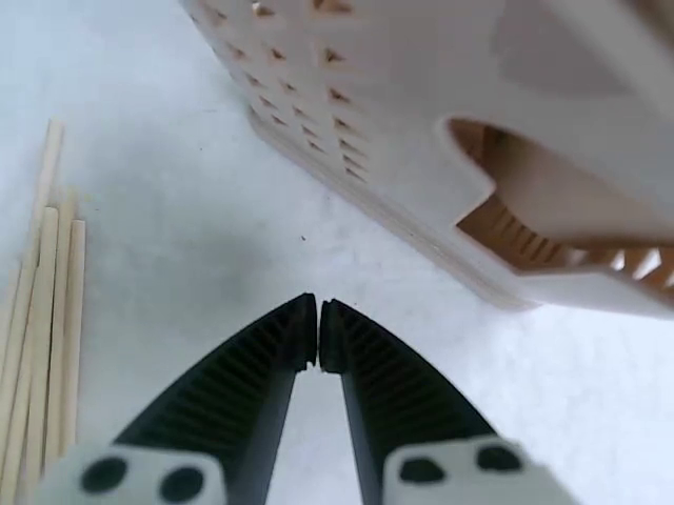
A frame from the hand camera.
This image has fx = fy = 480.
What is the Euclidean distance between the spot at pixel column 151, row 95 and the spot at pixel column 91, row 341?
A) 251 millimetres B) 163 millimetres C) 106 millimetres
C
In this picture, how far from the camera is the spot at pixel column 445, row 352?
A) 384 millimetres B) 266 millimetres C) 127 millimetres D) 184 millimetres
D
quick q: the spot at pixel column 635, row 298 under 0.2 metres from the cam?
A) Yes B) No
A
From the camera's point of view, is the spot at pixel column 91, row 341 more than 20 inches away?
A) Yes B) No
B
